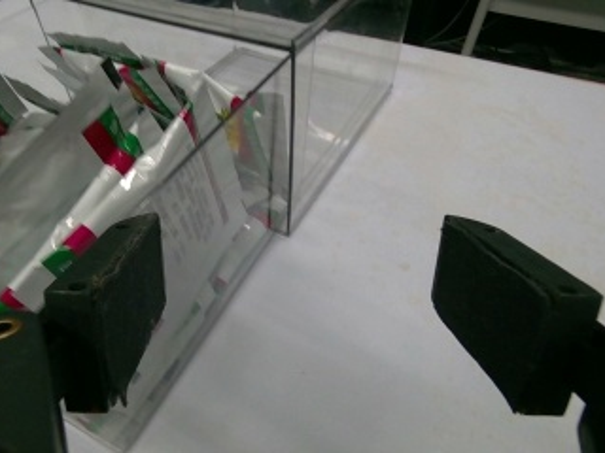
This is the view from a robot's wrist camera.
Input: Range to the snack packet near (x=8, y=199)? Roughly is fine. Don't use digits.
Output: thirteen centimetres
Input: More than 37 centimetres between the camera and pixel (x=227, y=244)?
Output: no
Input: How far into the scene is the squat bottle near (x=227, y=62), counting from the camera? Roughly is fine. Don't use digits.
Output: not in the image
